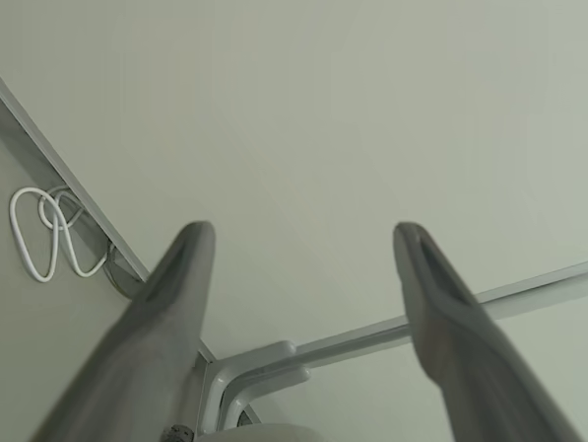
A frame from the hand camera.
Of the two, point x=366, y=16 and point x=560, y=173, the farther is point x=560, y=173.
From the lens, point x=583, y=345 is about 92.5 cm away.
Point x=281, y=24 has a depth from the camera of 63.1 cm.
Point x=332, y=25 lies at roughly 62.8 cm from the camera.
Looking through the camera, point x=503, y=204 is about 76.5 cm away.
